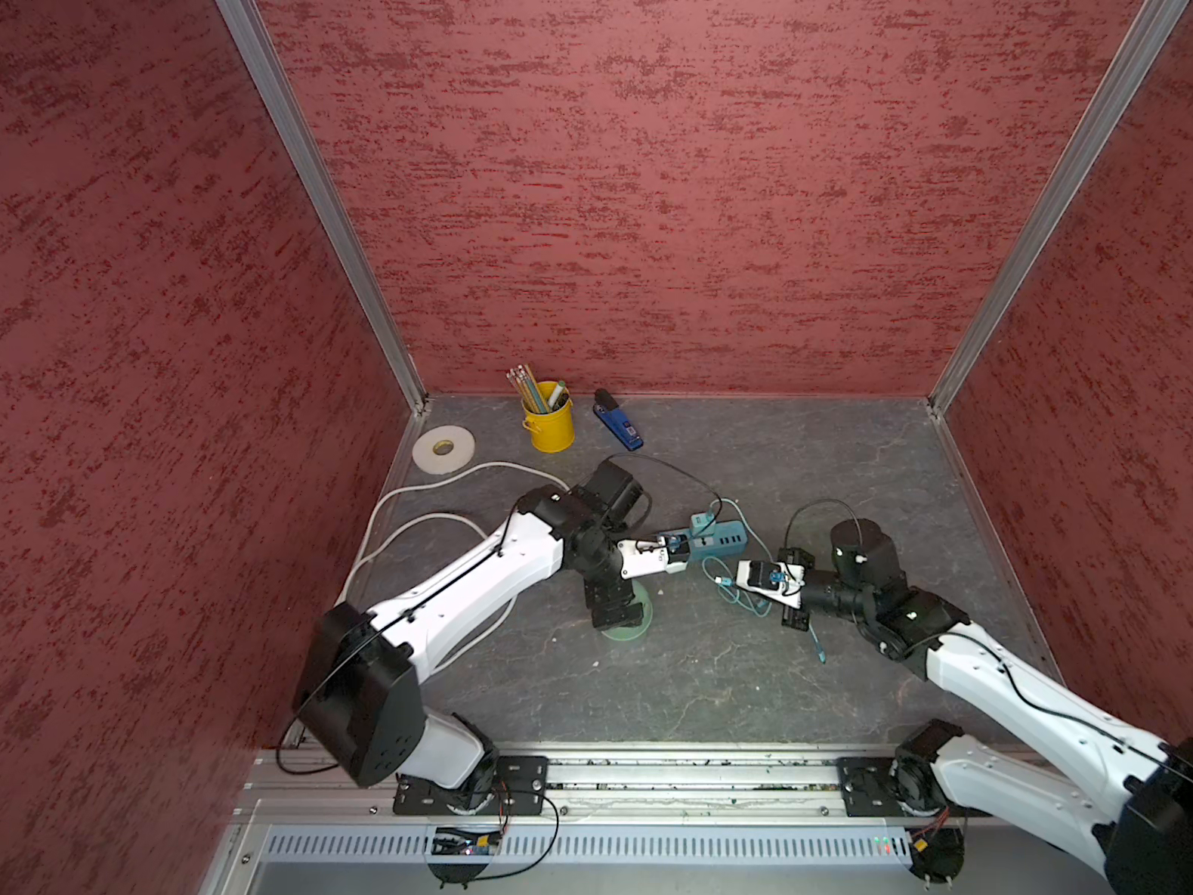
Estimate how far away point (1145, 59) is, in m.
0.744
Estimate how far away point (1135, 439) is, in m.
0.770
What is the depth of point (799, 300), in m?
1.059
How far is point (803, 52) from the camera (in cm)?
74.9
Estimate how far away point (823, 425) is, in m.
1.184
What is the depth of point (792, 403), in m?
1.232
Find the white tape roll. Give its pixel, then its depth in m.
(438, 449), 1.131 m
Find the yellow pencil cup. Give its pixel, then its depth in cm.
(551, 430), 107.7 cm
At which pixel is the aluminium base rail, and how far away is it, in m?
(566, 828), 0.728 m
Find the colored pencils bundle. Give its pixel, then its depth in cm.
(520, 376), 102.3 cm
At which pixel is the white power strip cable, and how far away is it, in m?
(362, 563), 0.995 m
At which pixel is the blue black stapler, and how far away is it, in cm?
(604, 406), 117.6 cm
